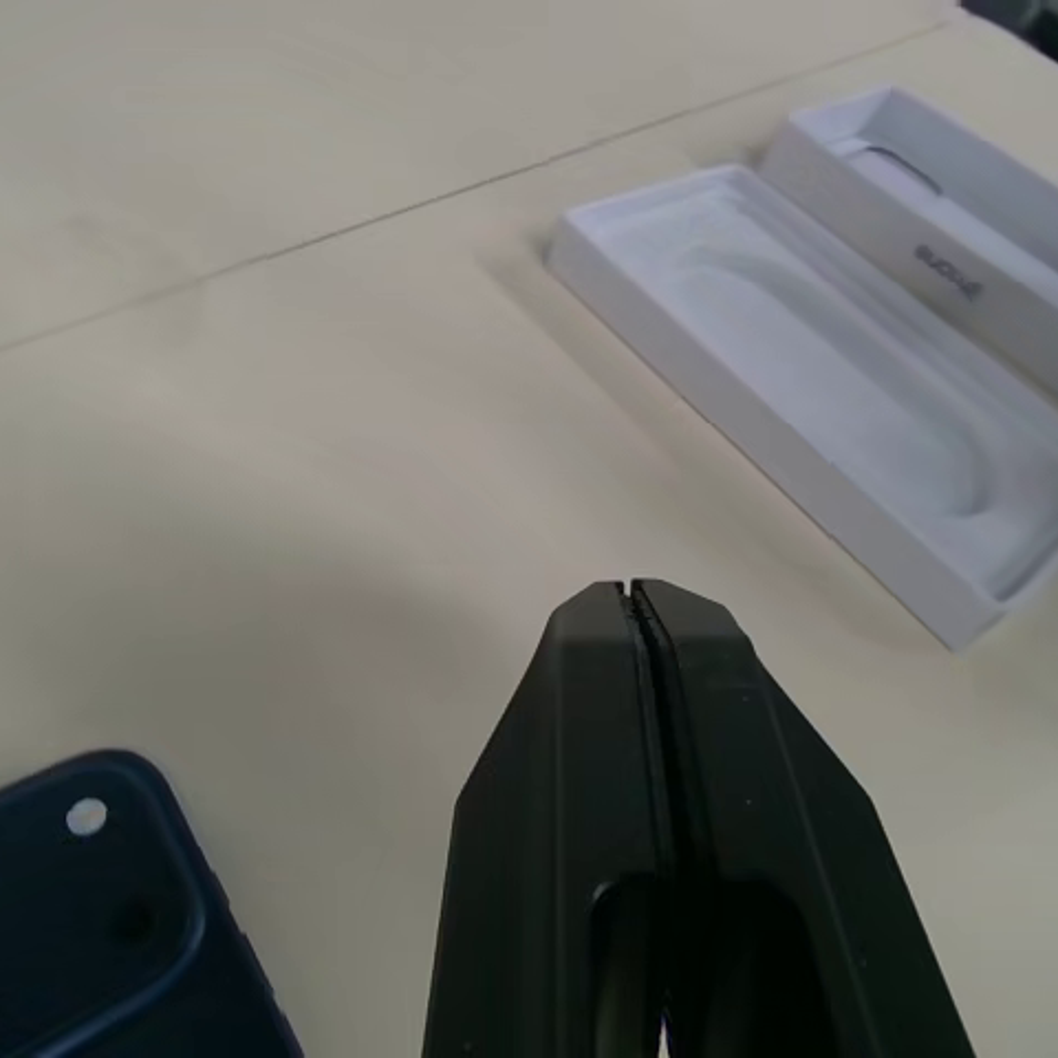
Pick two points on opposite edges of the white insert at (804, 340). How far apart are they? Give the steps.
Real size ~ 18.3 cm
Endpoints: (645, 190), (1049, 570)
Apparent size = sqrt((1049 - 645)**2 + (570 - 190)**2) = 555 px
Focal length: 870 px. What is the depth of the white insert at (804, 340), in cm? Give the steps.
Depth = focal length * real size / apparent size = 870 * 18.3 / 555 = 28.7 cm
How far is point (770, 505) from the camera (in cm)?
24.5
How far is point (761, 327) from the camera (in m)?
0.288
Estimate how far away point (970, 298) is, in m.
0.322
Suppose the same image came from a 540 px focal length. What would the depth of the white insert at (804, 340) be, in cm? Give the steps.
Depth = focal length * real size / apparent size = 540 * 18.3 / 555 = 17.8 cm
